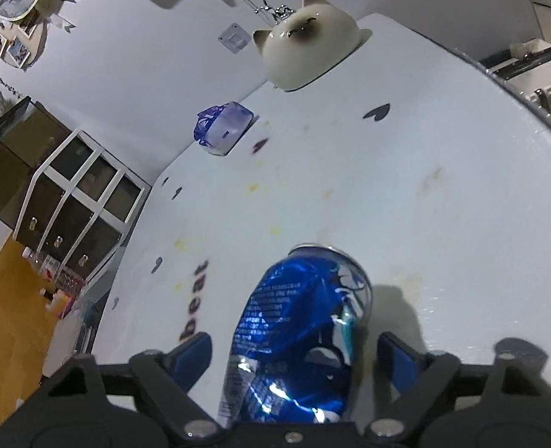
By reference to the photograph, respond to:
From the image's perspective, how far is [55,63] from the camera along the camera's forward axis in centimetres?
60.5

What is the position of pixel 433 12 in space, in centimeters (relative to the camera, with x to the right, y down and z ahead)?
(32.4, -46.8, 51.2)

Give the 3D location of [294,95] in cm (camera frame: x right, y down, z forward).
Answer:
(2.8, -20.5, 48.1)

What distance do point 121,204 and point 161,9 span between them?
0.495m

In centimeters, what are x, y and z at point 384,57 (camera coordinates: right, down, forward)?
(13.8, -22.5, 36.4)

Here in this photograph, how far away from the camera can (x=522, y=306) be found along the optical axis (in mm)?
111

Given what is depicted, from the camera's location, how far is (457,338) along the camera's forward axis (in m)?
0.126

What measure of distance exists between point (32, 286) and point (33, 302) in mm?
60

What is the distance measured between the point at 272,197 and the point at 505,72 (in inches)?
22.63

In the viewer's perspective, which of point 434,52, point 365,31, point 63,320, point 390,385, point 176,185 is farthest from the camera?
point 63,320

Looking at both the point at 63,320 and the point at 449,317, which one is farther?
the point at 63,320

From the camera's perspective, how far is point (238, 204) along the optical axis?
1.241ft

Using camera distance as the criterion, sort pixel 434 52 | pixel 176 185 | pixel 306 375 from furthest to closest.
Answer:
pixel 176 185, pixel 434 52, pixel 306 375

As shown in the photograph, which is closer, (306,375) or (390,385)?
(306,375)

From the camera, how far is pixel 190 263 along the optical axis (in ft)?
1.238

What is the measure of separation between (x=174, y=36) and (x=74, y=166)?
0.401 meters

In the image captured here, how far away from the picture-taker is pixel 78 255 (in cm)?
75.5

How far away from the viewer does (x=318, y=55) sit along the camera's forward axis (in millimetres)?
436

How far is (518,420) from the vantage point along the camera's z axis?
42 mm

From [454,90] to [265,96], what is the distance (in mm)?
420

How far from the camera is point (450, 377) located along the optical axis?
68 millimetres

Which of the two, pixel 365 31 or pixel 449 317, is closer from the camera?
pixel 449 317

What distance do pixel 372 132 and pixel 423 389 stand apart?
0.830ft
